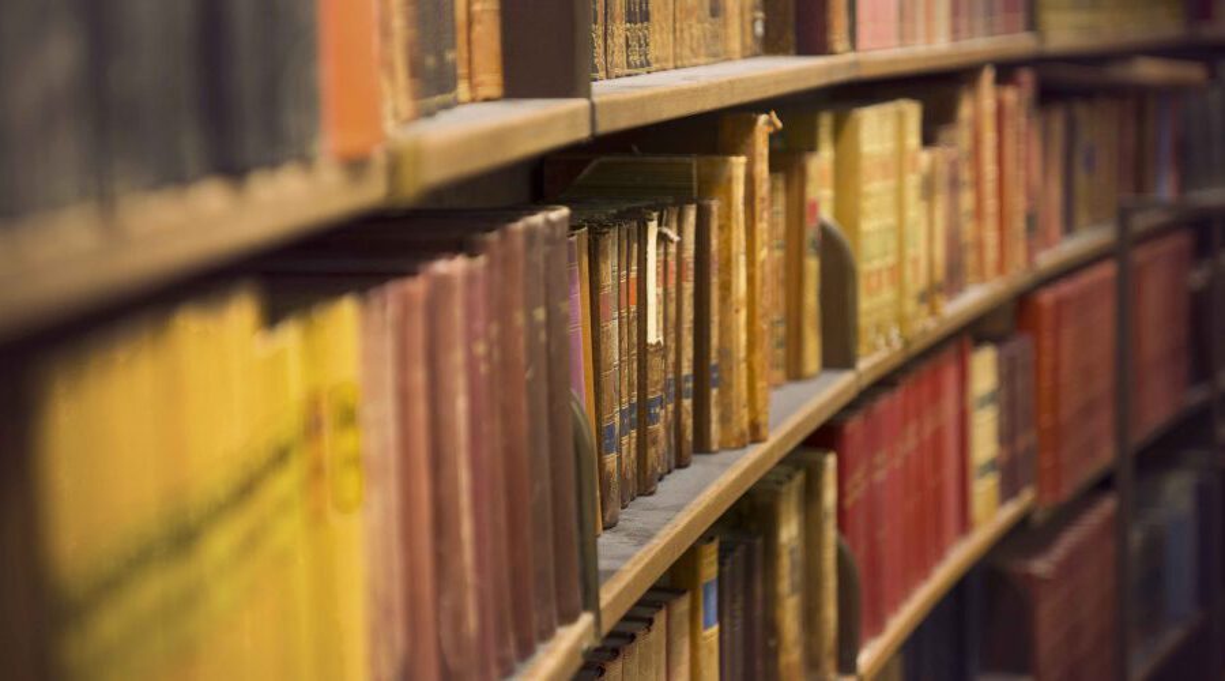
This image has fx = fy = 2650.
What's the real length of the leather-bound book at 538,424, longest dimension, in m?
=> about 0.26 m
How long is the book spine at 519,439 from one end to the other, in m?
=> about 0.26 m
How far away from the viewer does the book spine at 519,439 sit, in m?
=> about 1.63 m
